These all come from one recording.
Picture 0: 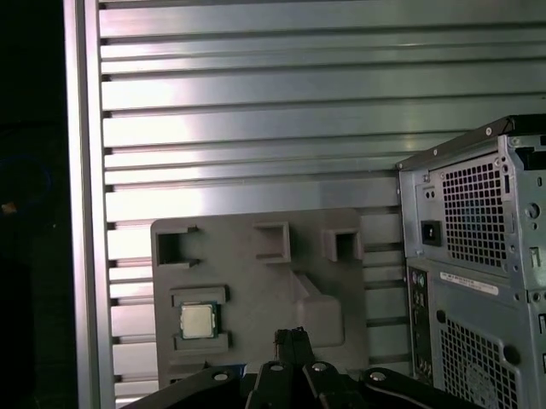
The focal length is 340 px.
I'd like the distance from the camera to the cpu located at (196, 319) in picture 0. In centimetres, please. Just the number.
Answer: 33
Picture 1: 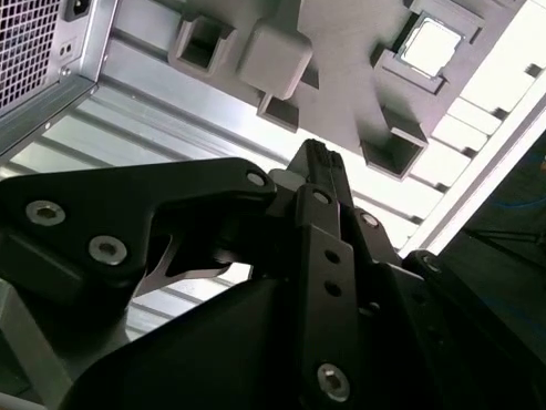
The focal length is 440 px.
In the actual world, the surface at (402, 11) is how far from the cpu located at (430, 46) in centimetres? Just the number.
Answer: 3
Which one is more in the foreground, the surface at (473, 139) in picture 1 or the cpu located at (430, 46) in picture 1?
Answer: cpu located at (430, 46) in picture 1
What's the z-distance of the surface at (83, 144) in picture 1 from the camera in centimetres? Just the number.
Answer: 40
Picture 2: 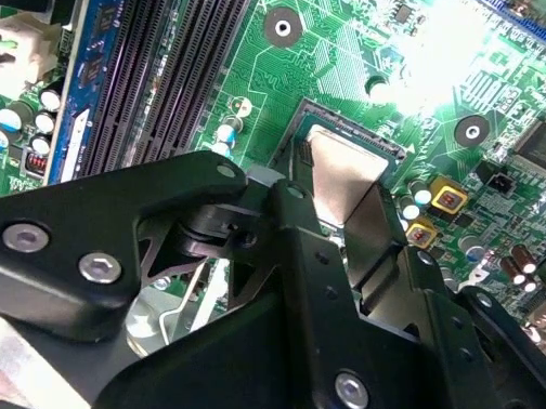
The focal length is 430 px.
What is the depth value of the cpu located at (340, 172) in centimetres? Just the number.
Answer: 16
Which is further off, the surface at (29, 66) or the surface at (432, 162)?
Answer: surface at (432, 162)
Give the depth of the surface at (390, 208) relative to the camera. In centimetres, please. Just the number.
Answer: 14
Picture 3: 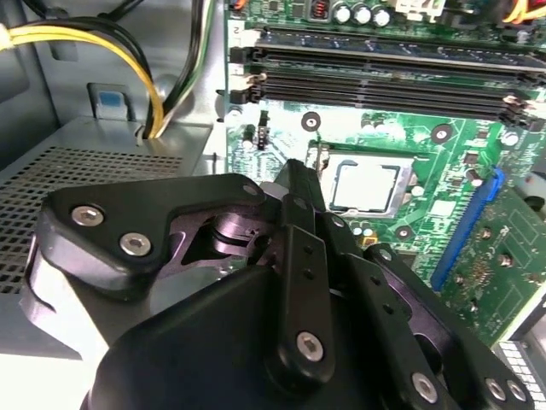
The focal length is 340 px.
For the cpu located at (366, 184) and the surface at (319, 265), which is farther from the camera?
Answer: cpu located at (366, 184)
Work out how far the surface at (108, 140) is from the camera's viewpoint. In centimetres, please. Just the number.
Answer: 19
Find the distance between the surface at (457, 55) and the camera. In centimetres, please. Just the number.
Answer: 15
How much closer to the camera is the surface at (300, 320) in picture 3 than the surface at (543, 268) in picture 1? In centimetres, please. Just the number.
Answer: 114
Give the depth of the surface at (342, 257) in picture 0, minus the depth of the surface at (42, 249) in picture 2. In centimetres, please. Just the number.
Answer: 29
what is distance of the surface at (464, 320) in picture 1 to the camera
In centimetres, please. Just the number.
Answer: 10
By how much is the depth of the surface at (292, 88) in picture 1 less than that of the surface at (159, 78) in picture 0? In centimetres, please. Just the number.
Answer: 16
